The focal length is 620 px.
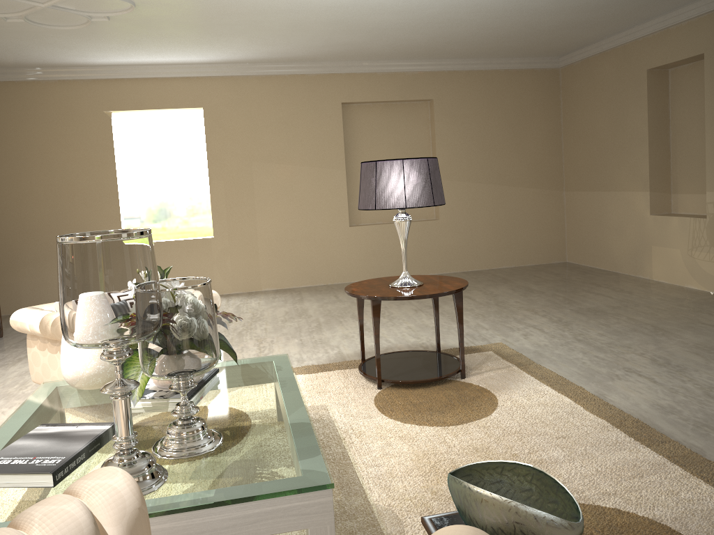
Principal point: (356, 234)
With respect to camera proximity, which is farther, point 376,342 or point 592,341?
point 592,341

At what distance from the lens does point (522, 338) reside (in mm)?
4025

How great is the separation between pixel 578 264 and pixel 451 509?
217 inches

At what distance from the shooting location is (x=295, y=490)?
2.48m

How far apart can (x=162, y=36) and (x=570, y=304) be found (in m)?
3.96

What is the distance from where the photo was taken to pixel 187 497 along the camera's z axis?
3.33 m

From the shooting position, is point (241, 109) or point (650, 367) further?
point (241, 109)

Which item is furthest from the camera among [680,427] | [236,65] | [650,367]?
[236,65]

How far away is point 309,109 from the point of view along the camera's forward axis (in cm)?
653

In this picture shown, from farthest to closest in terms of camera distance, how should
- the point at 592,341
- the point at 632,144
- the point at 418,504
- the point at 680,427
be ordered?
the point at 632,144, the point at 592,341, the point at 680,427, the point at 418,504

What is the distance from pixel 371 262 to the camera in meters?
6.78

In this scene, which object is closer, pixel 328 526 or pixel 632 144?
pixel 328 526

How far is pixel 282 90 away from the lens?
6460 mm

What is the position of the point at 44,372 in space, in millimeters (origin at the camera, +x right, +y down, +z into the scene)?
(-1549, 685, 3065)

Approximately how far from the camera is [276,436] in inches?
243

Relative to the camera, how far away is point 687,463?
2.20 meters

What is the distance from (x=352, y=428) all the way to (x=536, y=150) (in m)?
5.18

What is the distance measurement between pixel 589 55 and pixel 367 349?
4273mm

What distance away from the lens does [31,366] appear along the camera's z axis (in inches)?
124

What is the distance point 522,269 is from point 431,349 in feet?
10.9

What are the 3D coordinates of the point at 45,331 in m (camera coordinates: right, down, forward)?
(-1.46, 0.46, 2.90)

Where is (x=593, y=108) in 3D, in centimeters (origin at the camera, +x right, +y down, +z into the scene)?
(249, -133, 650)

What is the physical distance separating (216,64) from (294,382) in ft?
10.8
